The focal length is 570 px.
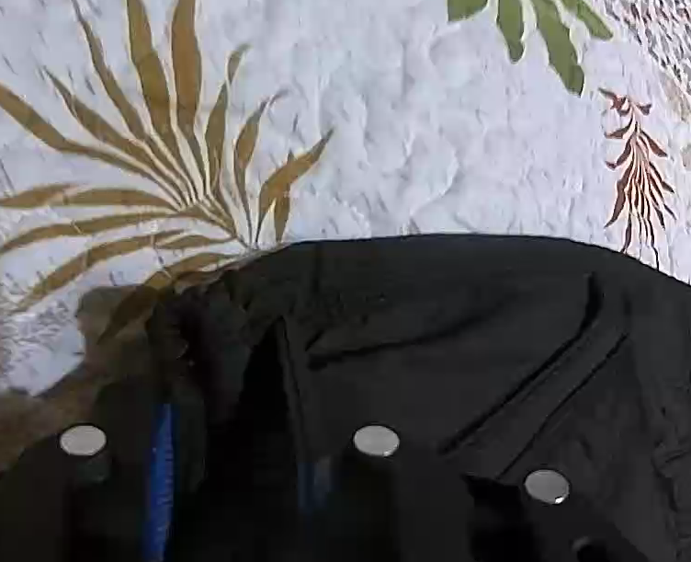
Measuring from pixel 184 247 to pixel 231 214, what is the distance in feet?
0.05

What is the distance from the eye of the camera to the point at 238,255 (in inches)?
5.36

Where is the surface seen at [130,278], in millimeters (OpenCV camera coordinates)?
(-47, 0, 120)

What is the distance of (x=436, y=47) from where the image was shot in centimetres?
18.4

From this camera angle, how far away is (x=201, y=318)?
118 mm

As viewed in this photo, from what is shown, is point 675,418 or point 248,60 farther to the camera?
point 675,418

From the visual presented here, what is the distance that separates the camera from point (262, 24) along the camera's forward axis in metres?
0.15

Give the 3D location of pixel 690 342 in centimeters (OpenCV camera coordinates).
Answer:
(16.9, 3.5, 23.8)

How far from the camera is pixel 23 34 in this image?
0.11 m

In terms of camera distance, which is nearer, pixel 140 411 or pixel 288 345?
pixel 140 411

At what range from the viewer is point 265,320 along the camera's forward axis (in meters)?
0.13

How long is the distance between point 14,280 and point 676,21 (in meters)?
0.44

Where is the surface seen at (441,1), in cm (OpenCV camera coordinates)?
(3.9, -10.1, 19.0)

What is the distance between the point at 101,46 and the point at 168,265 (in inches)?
2.23

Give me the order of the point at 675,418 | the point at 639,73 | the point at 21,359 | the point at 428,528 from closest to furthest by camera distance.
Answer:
the point at 428,528 → the point at 21,359 → the point at 675,418 → the point at 639,73

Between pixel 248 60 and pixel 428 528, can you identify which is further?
pixel 248 60

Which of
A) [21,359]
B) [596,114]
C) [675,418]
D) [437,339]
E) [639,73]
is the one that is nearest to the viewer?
[21,359]

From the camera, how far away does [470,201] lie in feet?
0.59

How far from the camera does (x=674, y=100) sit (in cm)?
30.8

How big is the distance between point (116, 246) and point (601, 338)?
16.2 cm

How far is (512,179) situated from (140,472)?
16.4 cm

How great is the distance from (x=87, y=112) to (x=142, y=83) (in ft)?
0.05

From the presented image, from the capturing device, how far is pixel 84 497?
0.07 m
